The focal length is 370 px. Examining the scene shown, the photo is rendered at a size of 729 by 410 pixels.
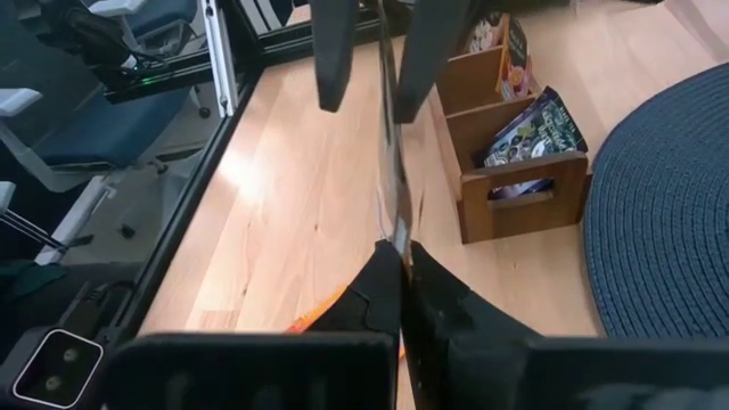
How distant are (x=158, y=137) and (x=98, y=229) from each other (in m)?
0.895

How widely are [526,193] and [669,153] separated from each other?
120 millimetres

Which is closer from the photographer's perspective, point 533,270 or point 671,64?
point 533,270

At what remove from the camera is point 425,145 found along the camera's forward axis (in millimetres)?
337

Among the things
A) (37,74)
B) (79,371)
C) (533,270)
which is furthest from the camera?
(37,74)

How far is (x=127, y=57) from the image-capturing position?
1.900 feet

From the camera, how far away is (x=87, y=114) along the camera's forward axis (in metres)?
1.395

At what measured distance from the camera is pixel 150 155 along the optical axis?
4.427 ft

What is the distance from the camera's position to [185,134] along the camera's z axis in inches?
84.21

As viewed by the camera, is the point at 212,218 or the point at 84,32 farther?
the point at 84,32

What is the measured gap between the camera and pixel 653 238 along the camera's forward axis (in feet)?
0.735

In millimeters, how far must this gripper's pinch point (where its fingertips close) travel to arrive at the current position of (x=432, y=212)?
184

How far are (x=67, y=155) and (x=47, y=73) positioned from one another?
0.378 meters

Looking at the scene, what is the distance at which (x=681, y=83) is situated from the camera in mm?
291

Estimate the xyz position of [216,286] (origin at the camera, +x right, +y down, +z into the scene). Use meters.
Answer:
(-0.121, 0.068, 0.304)

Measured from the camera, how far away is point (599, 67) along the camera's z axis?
33.3 cm

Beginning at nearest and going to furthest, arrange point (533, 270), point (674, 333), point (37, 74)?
point (674, 333)
point (533, 270)
point (37, 74)

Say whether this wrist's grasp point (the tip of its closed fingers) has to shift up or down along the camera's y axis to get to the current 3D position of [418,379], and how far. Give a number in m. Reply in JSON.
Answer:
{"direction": "down", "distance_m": 0.021}

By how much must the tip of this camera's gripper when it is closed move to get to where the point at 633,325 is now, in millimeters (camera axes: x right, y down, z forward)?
(135, 47, 88)

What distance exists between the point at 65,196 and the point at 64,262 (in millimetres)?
359

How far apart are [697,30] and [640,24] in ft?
0.145

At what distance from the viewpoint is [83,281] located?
66.0 centimetres

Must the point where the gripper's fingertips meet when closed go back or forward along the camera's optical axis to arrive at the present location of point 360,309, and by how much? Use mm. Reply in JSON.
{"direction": "back", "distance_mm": 43}

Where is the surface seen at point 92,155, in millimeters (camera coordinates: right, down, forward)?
(-886, -160, 1202)

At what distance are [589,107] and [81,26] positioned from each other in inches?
25.42

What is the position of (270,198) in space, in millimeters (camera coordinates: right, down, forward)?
(-89, -5, 355)

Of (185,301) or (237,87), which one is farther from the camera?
(237,87)
